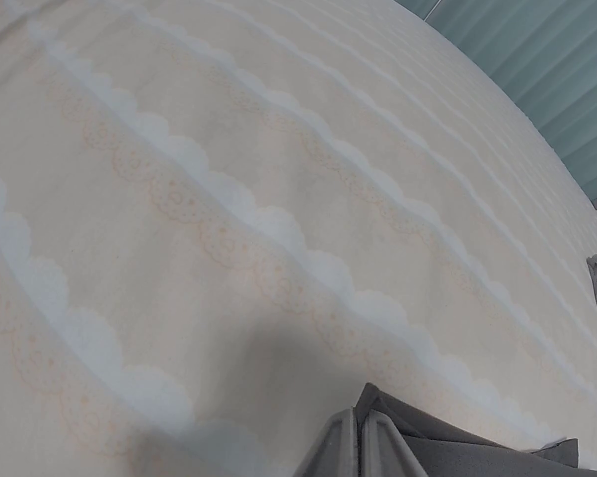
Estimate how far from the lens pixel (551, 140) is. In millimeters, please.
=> Depth: 886 millimeters.
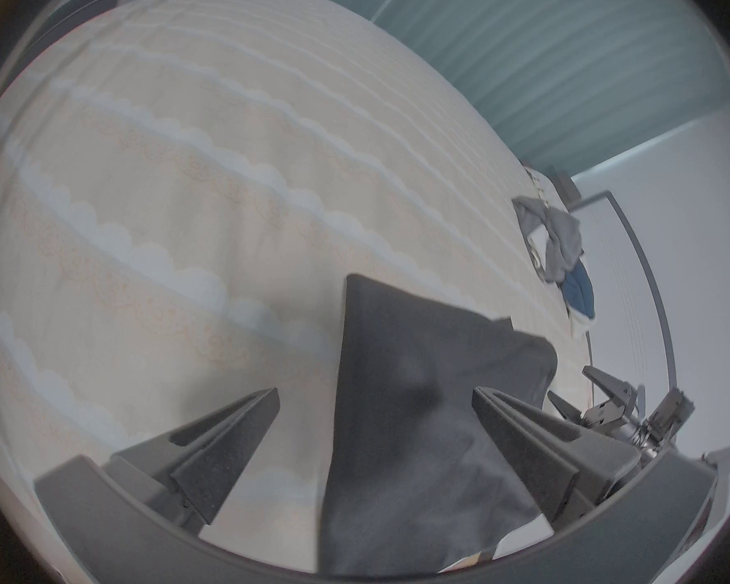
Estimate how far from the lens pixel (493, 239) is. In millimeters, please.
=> Depth: 272 millimeters.
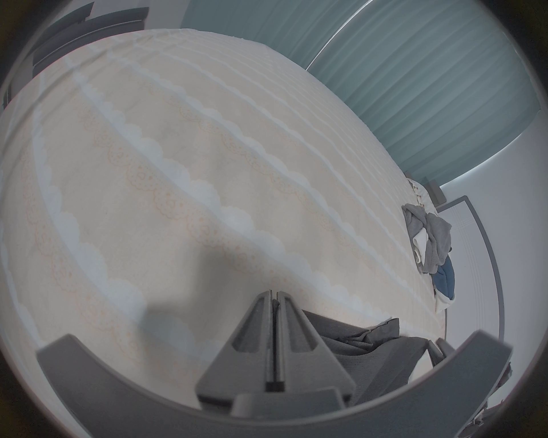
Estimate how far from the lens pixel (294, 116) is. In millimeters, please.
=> Depth: 213 millimeters.
